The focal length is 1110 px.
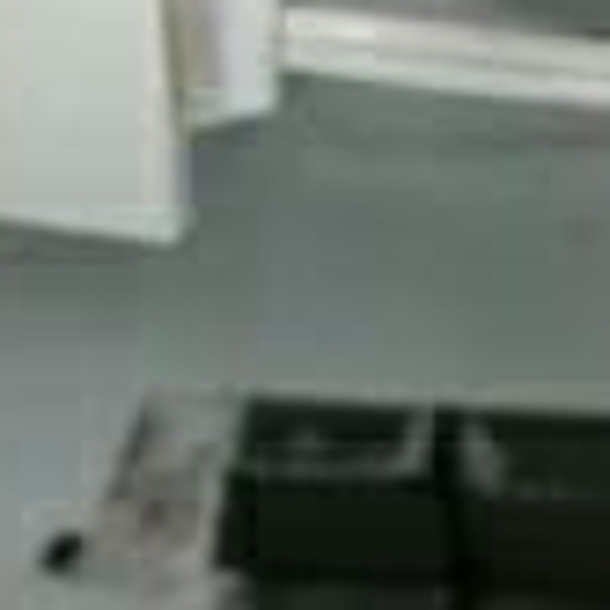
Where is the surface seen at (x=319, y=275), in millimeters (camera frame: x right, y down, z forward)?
(2, -4, 147)

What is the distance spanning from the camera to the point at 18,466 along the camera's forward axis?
0.536 feet

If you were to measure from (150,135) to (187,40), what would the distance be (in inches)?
0.42

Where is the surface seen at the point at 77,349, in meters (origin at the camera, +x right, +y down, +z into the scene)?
(-0.031, 0.006, 0.154)

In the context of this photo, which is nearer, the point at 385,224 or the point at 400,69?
the point at 400,69

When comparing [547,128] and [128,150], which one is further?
[547,128]

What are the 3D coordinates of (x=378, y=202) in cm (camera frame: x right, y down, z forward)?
(0.9, -1.3, 14.2)

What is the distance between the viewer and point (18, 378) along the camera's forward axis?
156 millimetres

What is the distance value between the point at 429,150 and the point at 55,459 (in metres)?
0.07

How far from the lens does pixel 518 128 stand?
13.7 cm

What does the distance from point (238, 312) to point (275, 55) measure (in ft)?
0.13

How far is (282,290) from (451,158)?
2.9 centimetres

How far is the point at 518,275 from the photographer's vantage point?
146 mm

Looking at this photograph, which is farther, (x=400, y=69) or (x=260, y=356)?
(x=260, y=356)

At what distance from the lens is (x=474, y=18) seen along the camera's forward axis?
5.09 inches

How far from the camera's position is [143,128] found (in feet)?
0.35

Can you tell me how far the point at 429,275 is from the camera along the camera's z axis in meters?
0.15

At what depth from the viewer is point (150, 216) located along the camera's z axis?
11.1 cm

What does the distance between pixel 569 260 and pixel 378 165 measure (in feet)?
0.09

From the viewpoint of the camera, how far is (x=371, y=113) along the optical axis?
137mm

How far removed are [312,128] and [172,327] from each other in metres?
0.03
